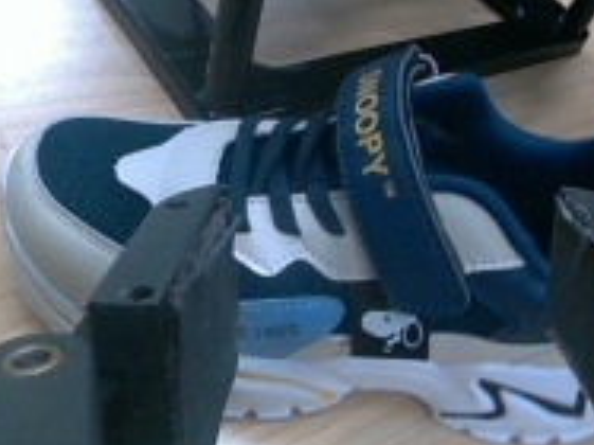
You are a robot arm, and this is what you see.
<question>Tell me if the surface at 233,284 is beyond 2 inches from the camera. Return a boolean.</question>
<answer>True</answer>
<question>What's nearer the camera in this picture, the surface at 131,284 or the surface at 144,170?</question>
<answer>The surface at 131,284</answer>
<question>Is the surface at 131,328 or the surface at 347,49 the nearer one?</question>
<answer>The surface at 131,328</answer>
